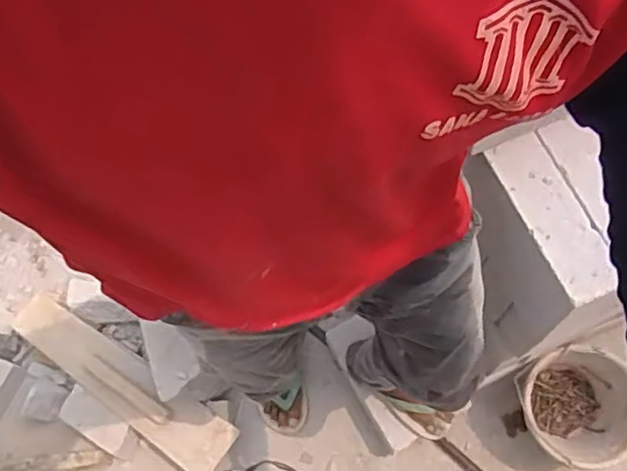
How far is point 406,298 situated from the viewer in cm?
69.8

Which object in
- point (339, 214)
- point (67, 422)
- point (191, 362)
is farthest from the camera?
point (67, 422)

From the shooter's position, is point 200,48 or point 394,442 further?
point 394,442

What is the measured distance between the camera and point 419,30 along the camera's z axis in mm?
246

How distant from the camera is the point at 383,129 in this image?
0.952ft

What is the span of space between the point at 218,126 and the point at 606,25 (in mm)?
168

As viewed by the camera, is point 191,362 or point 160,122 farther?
point 191,362

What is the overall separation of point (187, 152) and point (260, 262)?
0.147 metres

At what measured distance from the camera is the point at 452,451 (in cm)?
141.4

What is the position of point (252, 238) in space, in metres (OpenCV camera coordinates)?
(-0.035, 0.002, 0.390)

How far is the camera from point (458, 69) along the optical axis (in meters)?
0.266

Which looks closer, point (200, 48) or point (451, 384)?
point (200, 48)

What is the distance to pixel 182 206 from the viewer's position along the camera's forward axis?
0.337 m

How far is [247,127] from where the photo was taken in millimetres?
277

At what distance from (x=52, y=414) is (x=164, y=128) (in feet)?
4.414

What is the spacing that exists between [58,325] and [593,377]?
45.52 inches

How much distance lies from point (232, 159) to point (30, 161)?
0.083m

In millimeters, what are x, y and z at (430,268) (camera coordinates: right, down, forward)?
(117, 32, 651)

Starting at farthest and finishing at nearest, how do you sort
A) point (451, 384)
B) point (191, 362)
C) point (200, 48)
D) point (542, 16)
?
point (191, 362) → point (451, 384) → point (542, 16) → point (200, 48)

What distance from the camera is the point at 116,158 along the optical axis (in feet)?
0.945

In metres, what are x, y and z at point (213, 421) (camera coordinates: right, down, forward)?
(-0.208, 0.387, 1.392)

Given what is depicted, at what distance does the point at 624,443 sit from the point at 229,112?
129.2 centimetres

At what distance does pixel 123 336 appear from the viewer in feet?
5.066
